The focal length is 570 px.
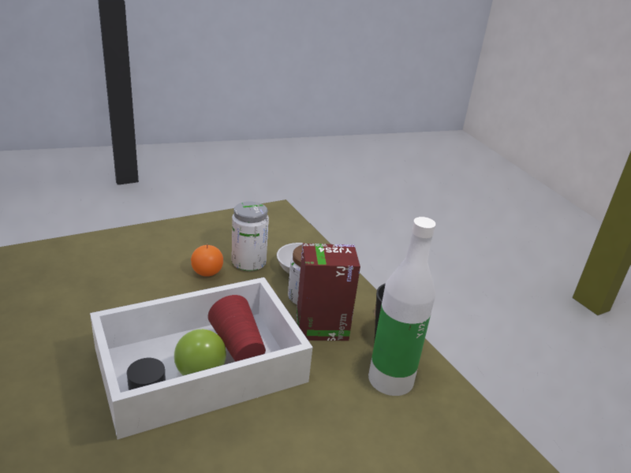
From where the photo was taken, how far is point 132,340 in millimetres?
962

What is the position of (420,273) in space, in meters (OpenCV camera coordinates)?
(0.150, 0.054, 0.820)

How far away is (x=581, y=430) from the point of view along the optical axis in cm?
194.3

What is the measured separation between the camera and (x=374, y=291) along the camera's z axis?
1163mm

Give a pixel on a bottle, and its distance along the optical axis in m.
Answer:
(405,316), 0.839 m

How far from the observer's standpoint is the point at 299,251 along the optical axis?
1.07 meters

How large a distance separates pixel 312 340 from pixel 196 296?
8.58 inches

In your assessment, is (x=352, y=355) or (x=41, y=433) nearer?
(x=41, y=433)

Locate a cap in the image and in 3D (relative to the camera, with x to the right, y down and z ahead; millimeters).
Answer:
[145, 373], at (-259, 209, 869)

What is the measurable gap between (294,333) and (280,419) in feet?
0.44

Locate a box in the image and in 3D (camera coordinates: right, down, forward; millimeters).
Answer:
(327, 291), at (21, 92, 962)

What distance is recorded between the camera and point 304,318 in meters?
0.99

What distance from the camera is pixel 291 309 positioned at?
108.8 cm

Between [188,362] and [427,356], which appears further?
[427,356]

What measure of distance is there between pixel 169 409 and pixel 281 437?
16.5 centimetres

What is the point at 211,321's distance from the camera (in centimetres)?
93.7

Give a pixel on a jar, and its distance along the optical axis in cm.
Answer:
(249, 236), 113.3 cm

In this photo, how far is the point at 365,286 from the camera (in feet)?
3.85

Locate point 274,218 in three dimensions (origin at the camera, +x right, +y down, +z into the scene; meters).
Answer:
(-0.100, -0.043, 1.384)

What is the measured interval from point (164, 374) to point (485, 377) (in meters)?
1.55

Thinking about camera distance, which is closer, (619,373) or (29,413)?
(29,413)
